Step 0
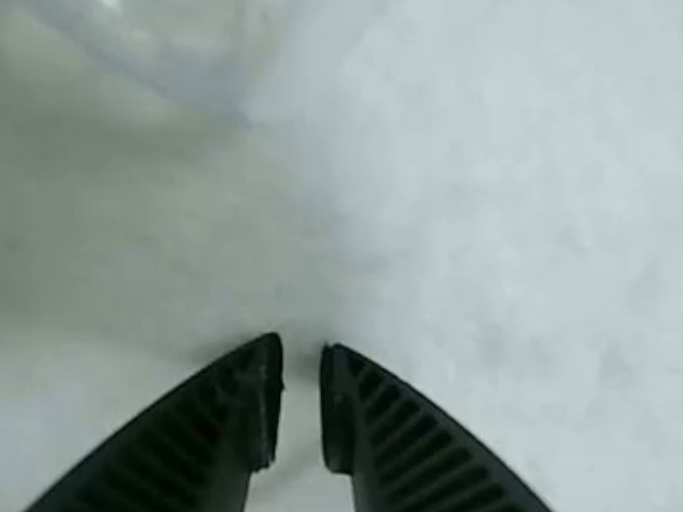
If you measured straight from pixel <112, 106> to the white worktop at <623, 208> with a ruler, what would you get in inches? 3.2
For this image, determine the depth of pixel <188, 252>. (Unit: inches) 5.3
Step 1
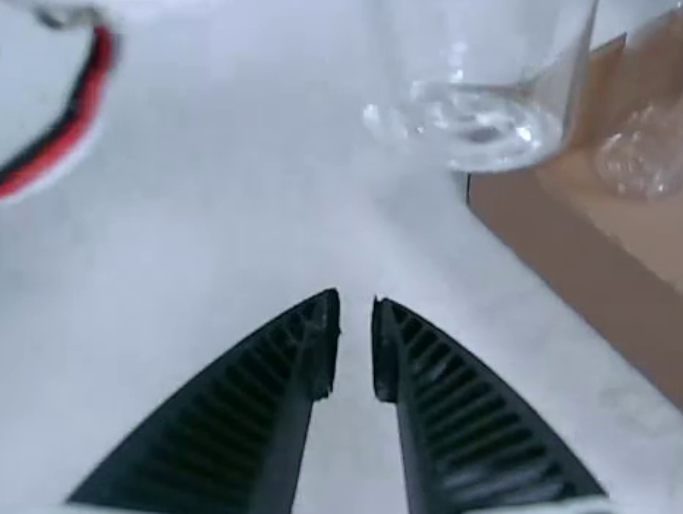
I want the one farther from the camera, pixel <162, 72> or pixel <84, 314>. pixel <162, 72>
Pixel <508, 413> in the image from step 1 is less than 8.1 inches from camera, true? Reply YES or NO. YES
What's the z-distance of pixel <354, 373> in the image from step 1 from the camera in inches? 9.9
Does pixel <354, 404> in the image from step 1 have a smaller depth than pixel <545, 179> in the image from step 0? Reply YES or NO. NO
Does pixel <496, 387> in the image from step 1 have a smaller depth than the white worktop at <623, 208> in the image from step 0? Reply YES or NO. YES
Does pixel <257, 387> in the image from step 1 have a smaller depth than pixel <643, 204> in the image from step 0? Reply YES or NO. YES
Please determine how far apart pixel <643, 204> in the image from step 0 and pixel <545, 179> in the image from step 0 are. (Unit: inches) 0.6
